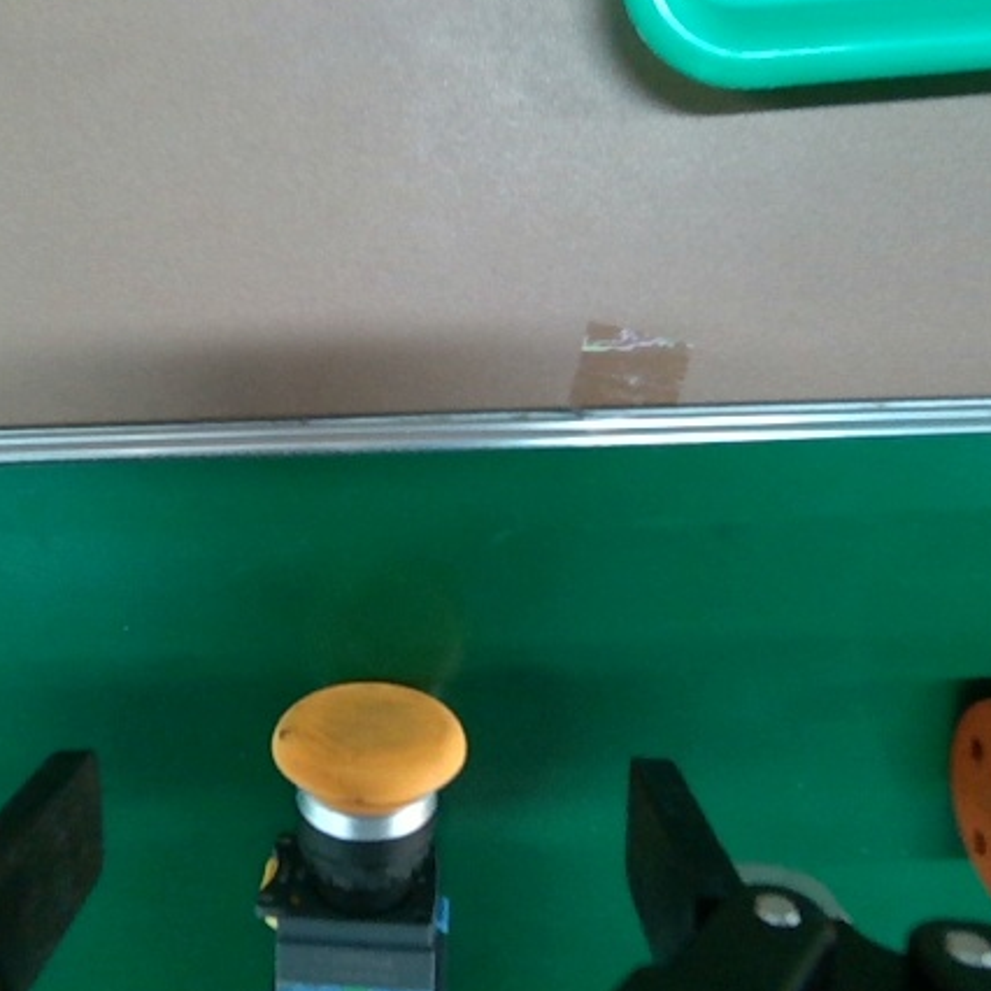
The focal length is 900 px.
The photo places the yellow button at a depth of 17.9 cm.
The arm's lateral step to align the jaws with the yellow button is 0.2 cm to the left.
